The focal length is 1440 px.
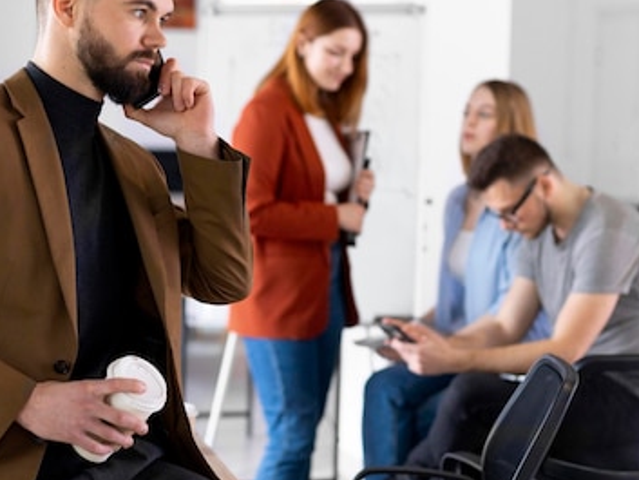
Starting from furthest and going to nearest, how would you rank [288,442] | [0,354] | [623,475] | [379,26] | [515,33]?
[515,33] > [379,26] > [288,442] > [623,475] > [0,354]

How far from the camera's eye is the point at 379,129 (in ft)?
19.1

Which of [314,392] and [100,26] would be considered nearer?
[100,26]

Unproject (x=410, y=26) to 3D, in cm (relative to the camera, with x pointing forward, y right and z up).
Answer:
(577, 36, 86)

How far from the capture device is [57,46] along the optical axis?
211 centimetres

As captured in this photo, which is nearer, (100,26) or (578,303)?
(100,26)

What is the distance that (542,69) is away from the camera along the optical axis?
35.1 feet

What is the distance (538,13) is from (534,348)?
287 inches

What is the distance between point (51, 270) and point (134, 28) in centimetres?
37

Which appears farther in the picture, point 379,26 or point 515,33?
point 515,33

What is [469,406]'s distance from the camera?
3.77 meters

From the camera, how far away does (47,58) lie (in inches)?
83.7

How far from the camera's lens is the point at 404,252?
239 inches

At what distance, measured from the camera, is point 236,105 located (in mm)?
5718

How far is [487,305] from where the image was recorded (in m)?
4.29

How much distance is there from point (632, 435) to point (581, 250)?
1.89 ft

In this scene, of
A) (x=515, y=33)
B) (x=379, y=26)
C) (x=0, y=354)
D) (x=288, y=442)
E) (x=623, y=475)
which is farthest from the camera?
(x=515, y=33)

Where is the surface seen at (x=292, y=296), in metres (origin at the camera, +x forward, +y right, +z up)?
(3.95, -0.07, -0.15)

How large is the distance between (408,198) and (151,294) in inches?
151

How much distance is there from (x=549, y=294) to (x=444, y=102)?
253 centimetres

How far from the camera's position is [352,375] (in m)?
5.30

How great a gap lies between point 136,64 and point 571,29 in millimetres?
9006

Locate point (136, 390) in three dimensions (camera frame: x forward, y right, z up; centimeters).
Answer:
(194, -25, -20)
